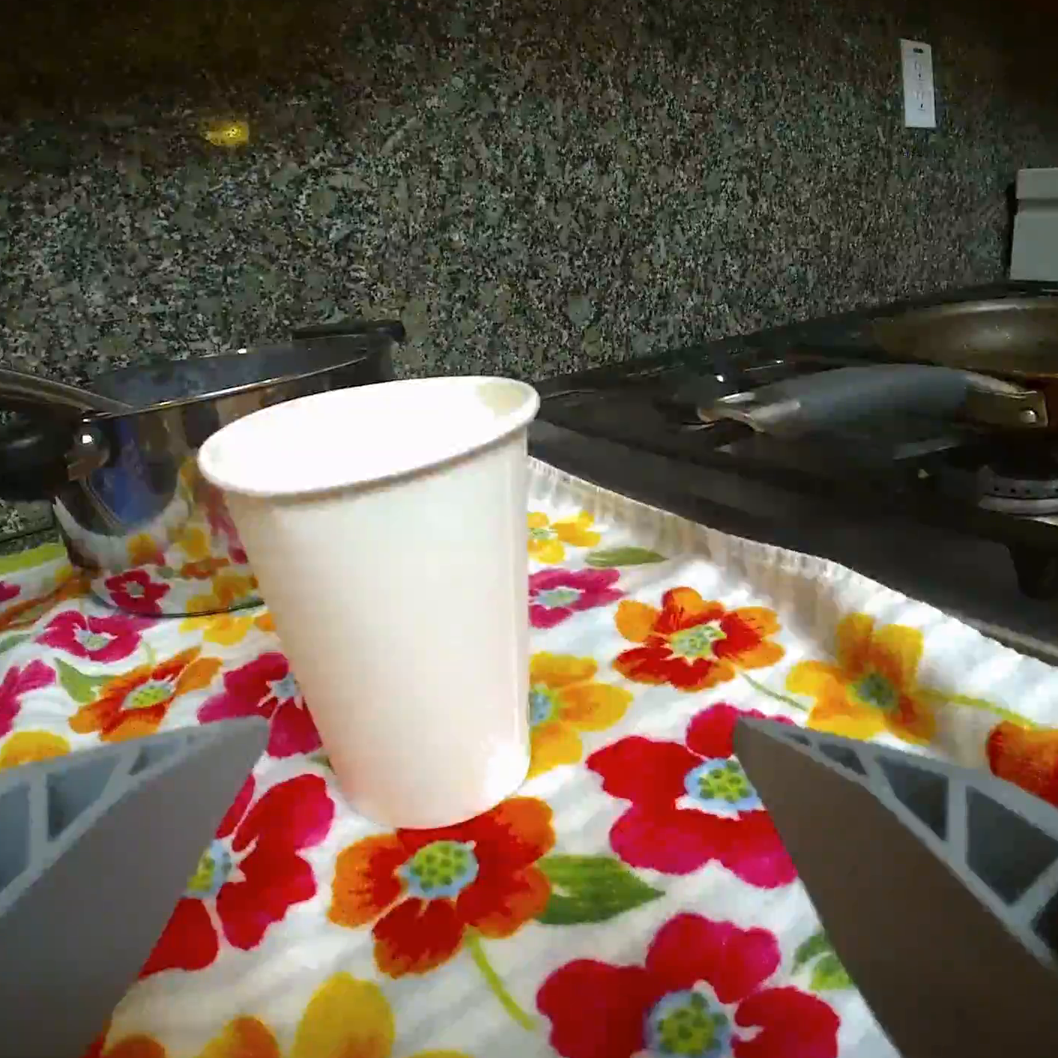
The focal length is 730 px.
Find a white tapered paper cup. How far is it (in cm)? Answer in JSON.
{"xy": [387, 595], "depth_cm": 15.7}
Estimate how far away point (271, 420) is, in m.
0.200
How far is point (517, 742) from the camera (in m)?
0.200
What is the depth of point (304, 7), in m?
0.515
